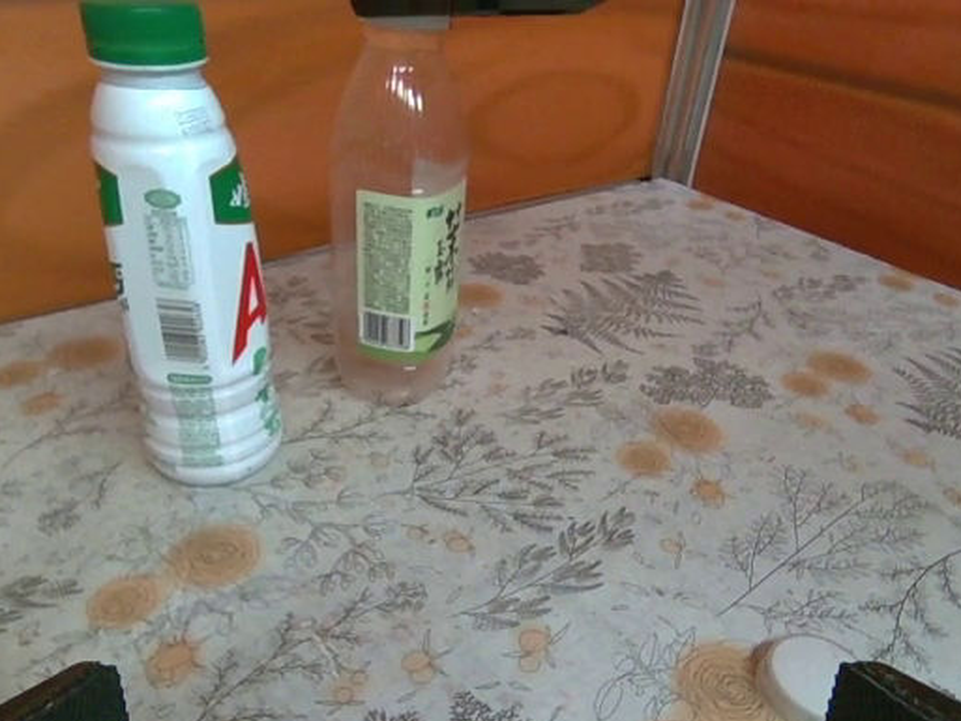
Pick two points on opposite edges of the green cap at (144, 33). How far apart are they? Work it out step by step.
True size: about 3.8 cm
Opposite edges: (85, 33), (203, 33)
Apparent size = 203 - 85 = 118 px
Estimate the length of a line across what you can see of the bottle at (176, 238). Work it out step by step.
True size: about 5.5 cm
Opposite edges: (110, 251), (251, 224)
Apparent size = sqrt((251 - 110)^2 + (251 - 224)^2) = 144 px
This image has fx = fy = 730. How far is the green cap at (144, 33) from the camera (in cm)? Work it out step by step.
Distance from the camera = focal length * true size / apparent size = 730 * 3.8 / 118 = 23.5 cm
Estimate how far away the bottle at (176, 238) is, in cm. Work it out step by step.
Distance from the camera = focal length * true size / apparent size = 730 * 5.5 / 144 = 27.9 cm
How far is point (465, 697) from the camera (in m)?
0.270
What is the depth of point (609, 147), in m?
0.778
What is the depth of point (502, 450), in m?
0.389
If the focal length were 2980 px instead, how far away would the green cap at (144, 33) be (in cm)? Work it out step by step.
Distance from the camera = focal length * true size / apparent size = 2980 * 3.8 / 118 = 96.0 cm
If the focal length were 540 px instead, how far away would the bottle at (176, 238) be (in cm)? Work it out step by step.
Distance from the camera = focal length * true size / apparent size = 540 * 5.5 / 144 = 20.6 cm
